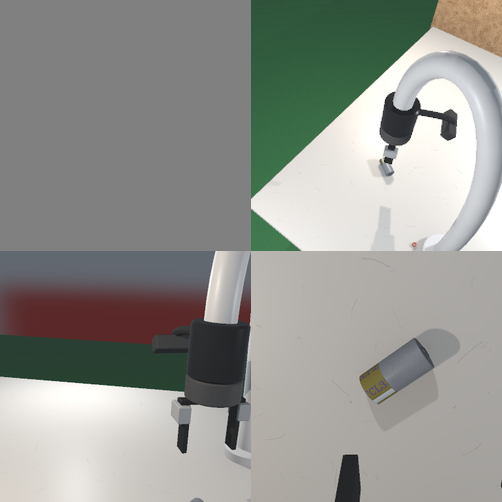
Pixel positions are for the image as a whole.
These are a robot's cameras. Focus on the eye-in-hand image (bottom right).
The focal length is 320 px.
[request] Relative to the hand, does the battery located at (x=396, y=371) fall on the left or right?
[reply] left
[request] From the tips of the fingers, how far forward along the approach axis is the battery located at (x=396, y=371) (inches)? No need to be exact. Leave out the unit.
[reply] 4
